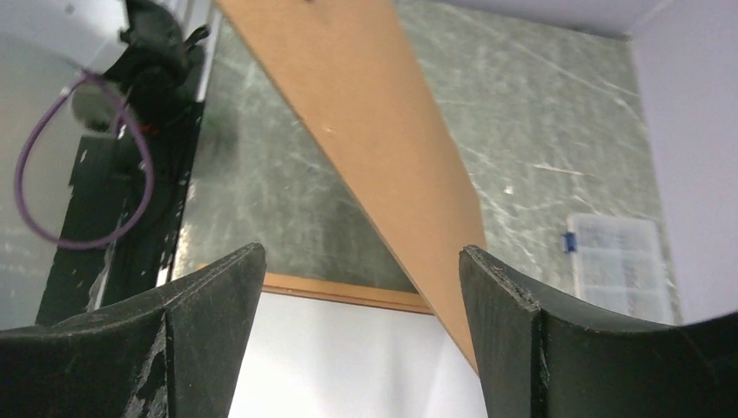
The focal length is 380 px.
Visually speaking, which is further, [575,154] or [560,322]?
[575,154]

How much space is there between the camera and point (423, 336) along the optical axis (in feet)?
1.537

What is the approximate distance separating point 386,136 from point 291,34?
0.279 feet

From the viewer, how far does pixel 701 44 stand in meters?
0.571

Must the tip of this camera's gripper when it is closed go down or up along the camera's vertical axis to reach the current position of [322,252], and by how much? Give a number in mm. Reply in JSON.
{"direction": "down", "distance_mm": 38}

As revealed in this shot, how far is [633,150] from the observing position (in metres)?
0.622

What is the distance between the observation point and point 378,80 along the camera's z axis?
24.0 cm

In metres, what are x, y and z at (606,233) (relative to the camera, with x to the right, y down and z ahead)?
(0.319, 0.037, 0.519)

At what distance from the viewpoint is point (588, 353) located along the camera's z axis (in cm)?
6.0

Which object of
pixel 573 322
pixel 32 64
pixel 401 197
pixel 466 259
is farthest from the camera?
pixel 32 64

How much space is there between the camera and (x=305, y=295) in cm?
44.9

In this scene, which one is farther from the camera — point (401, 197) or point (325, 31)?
point (401, 197)

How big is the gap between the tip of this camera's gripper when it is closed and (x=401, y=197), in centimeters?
8.1

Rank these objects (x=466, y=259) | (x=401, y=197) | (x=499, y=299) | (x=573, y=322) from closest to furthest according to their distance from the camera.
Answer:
(x=573, y=322) → (x=499, y=299) → (x=466, y=259) → (x=401, y=197)

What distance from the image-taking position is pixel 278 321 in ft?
1.442

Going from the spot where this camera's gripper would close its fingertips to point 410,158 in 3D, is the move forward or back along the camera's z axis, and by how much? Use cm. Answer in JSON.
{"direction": "forward", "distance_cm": 10.6}

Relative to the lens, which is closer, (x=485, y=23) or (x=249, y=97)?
(x=249, y=97)

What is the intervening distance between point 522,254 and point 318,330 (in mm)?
295

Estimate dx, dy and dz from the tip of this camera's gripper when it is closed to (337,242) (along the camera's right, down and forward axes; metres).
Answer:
(-0.043, 0.026, 0.331)

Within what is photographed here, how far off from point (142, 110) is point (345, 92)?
339 millimetres

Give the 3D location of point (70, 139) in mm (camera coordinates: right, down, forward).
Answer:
(-365, -81, 447)

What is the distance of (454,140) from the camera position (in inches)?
21.98

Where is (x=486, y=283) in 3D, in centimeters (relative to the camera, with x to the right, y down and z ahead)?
(3.4, 2.3, 11.5)

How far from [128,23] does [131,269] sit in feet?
0.842

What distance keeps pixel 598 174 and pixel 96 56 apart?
2.171 ft

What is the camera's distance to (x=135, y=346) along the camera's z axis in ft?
0.234

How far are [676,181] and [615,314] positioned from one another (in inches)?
26.00
